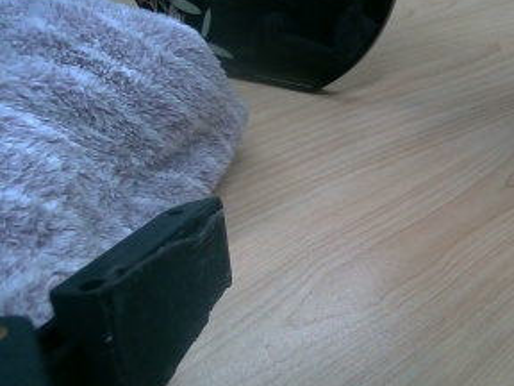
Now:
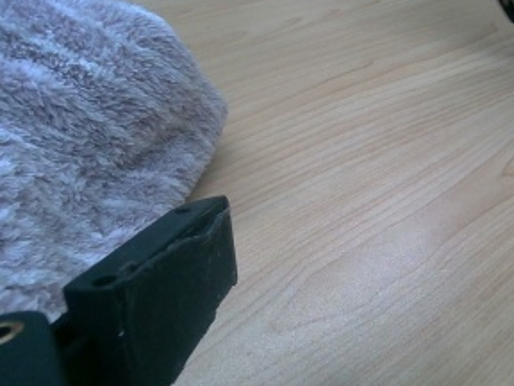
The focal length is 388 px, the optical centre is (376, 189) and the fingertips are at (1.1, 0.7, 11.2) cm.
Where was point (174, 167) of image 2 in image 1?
[198, 169]
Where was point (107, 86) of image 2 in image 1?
[145, 92]
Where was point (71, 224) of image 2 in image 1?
[106, 219]
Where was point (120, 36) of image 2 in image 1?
[158, 46]
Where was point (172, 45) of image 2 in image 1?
[204, 56]
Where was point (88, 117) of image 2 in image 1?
[126, 119]
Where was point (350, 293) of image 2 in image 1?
[363, 293]
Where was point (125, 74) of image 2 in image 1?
[162, 81]
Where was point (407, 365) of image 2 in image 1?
[416, 360]
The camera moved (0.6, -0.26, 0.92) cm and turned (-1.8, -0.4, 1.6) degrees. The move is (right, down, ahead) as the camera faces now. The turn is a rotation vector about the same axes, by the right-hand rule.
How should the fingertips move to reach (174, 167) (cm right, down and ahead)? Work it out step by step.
In image 1: (198, 169)
Lens distortion: small
Without the rotation = (198, 169) rotated by (1.8, 0.4, -1.6) degrees = (200, 162)
Shift in x = 200 - 174 = 26 px
Pixels from centre = 200 - 376 = -176 px
Depth = (focal length * move right - pixels from centre * move ahead) / shift = (388 * 0.6 - (-176) * 0.92) / 26 = (232.8 - (-161.92)) / 26 = 394.72 / 26 = 15.2 cm
Right of the camera = (x - centre x) * depth / focal length = (174 - 376) * 15.2 / 388 = -7.9 cm
Down from the camera = (y - centre y) * depth / focal length = (167 - 189) * 15.2 / 388 = -0.9 cm
From the fingertips = (right, down, depth) - fingertips = (-7.9, -0.9, 15.2) - (1.1, 0.7, 11.2) = (-9.0, -1.6, 4.0) cm
Between the fingers? no
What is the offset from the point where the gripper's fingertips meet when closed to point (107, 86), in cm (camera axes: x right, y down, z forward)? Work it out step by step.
In image 1: (145, 92)
Lens distortion: small
Without the rotation = (145, 92) rotated by (1.8, 0.4, -1.6) degrees = (144, 86)
Shift in x = 144 - 107 = 37 px
Pixels from centre = 144 - 376 = -232 px
Depth = (focal length * move right - pixels from centre * move ahead) / shift = (388 * 0.6 - (-232) * 0.92) / 37 = (232.8 - (-213.44)) / 37 = 446.24 / 37 = 12.1 cm
Right of the camera = (x - centre x) * depth / focal length = (107 - 376) * 12.1 / 388 = -8.4 cm
Down from the camera = (y - centre y) * depth / focal length = (86 - 189) * 12.1 / 388 = -3.2 cm
From the fingertips = (right, down, depth) - fingertips = (-8.4, -3.2, 12.1) - (1.1, 0.7, 11.2) = (-9.5, -3.9, 0.9) cm
Between the fingers? no
